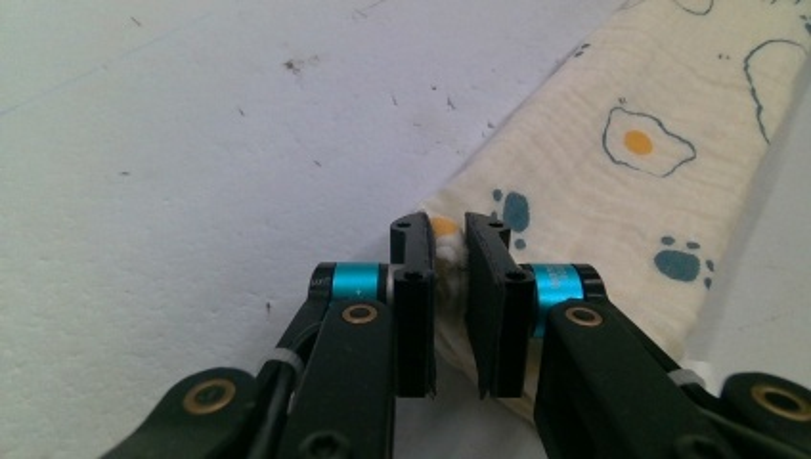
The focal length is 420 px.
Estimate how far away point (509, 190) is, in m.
0.118
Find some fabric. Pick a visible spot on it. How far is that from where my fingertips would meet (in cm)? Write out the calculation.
Where the fingertips would meet: at (443, 253), depth ≈ 11.2 cm
Fabric: at (614, 167), depth ≈ 13.5 cm
Ahead = object depth - fingertip depth = 13.5 - 11.2 = 2.3 cm
Right of the fingertips ≈ 5.8 cm
Down from the fingertips ≈ -2.7 cm
Distance = √(ahead² + right² + down²) = √(2.3² + 5.8² + (-2.7)²) = 6.8 cm
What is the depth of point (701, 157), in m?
0.148
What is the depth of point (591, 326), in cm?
6.6
